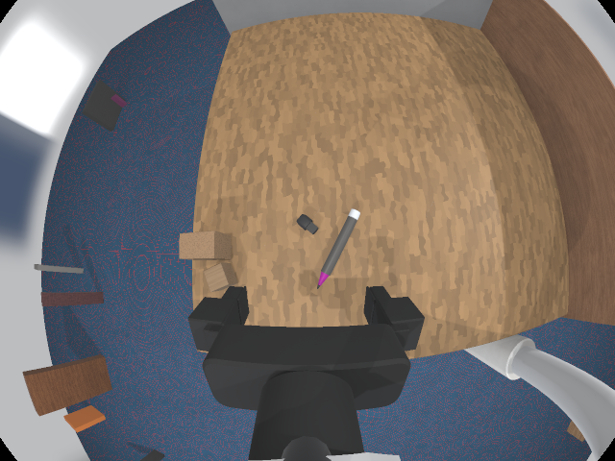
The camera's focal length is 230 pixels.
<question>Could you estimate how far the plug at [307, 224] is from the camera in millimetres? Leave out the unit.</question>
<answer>367</answer>
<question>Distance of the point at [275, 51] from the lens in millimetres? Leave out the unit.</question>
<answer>468</answer>
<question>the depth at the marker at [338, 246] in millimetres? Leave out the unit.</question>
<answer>354</answer>
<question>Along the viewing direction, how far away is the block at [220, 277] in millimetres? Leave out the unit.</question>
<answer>351</answer>
